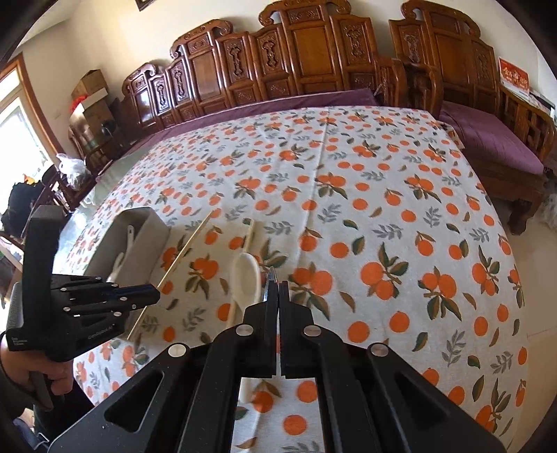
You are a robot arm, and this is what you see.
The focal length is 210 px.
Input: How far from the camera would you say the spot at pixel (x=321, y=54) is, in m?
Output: ~0.834 m
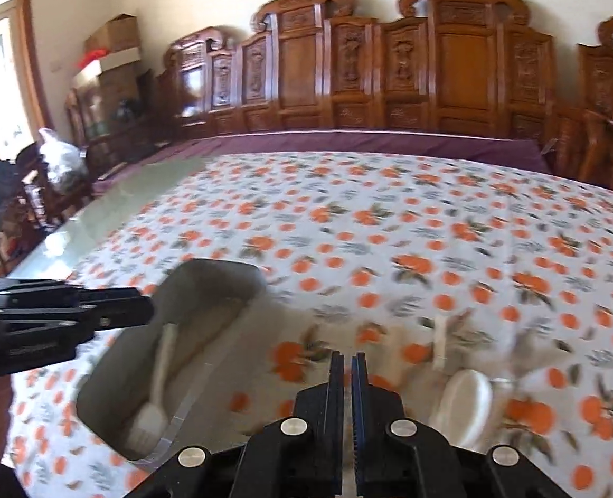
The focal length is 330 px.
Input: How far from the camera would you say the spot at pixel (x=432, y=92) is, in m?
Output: ~1.090 m
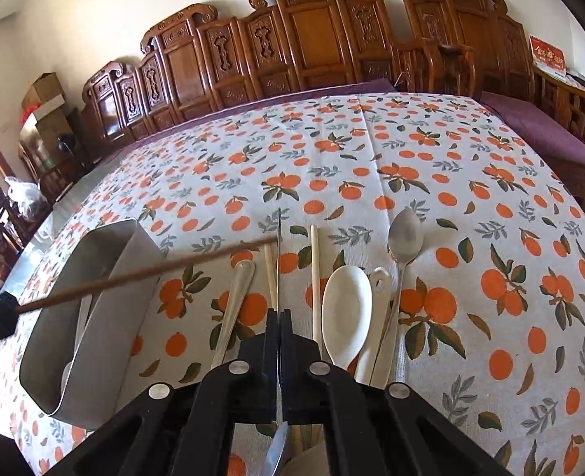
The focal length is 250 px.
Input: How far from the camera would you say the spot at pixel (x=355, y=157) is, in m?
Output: ~0.303 m
